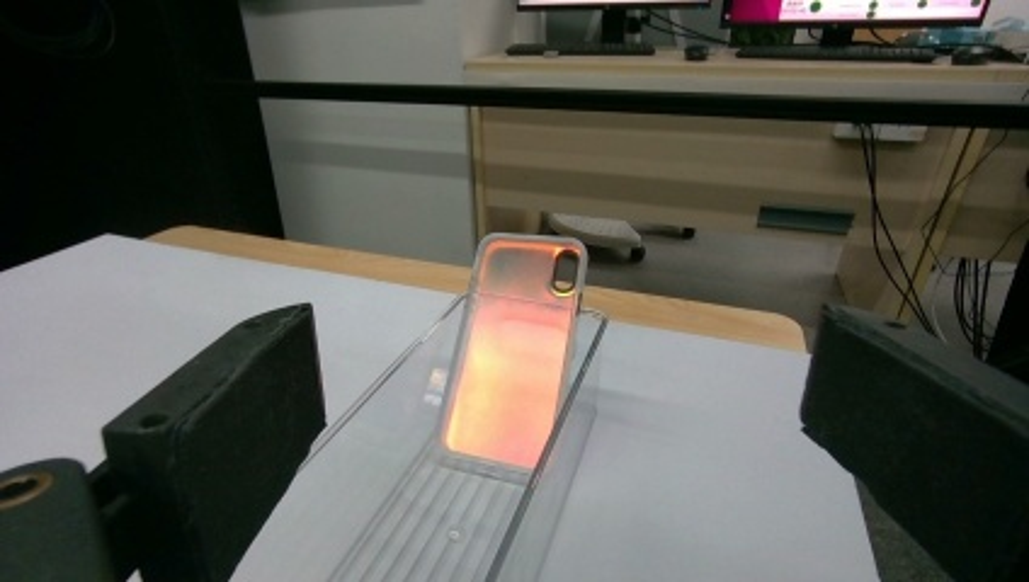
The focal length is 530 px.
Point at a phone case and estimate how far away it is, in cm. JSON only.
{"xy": [506, 394], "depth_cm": 32.0}
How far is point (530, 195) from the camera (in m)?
1.585
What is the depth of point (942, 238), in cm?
123.2
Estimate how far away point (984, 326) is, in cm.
135.6
